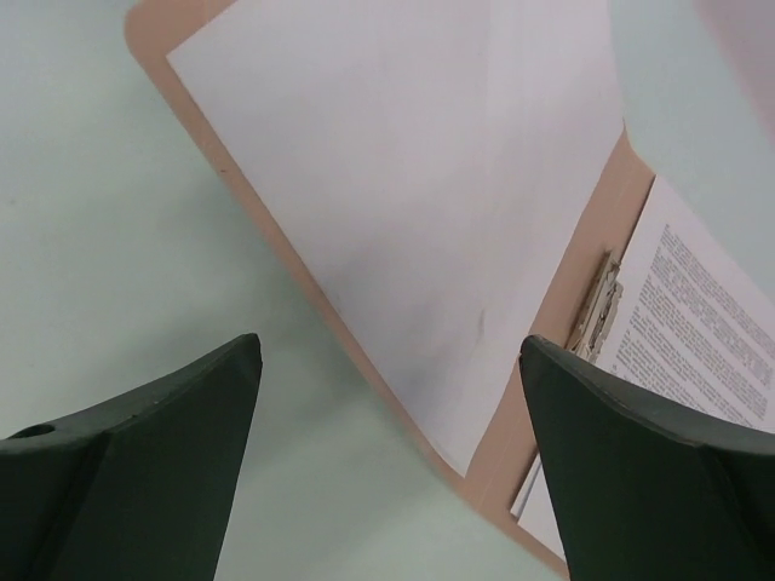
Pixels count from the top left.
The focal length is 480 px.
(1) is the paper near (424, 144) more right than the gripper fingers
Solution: yes
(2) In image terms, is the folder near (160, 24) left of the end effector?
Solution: yes
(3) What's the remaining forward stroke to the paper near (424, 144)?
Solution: ~17.3 centimeters
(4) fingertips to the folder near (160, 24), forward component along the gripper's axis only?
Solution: ~16.9 centimeters
